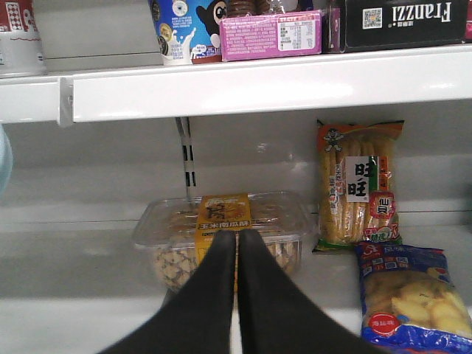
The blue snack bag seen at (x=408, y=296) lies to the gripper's right.
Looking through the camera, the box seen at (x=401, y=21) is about 25.0 centimeters away.
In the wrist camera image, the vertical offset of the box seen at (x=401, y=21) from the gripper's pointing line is 7.2 centimeters up.
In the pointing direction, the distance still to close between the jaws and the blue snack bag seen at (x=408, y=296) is 22.5 centimeters.
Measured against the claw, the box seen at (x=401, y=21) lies right.
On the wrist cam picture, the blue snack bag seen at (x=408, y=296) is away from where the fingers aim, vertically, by 21.4 centimeters down.
